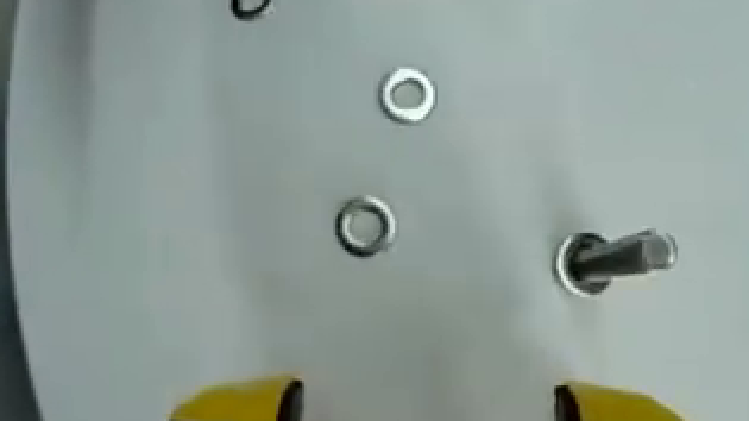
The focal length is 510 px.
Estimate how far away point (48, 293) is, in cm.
16.3
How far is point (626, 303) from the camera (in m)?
0.148
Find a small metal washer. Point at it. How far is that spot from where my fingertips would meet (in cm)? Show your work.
Where the fingertips would meet: pixel (422, 399), depth ≈ 12.5 cm
Small metal washer: pixel (367, 205), depth ≈ 16.2 cm
Forward = object depth - fingertip depth = 16.2 - 12.5 = 3.7 cm
Right of the fingertips ≈ -1.7 cm
Down from the fingertips ≈ -5.0 cm
Straight-line distance = √(forward² + right² + down²) = √(3.7² + (-1.7)² + (-5.0)²) = 6.4 cm
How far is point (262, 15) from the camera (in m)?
0.184
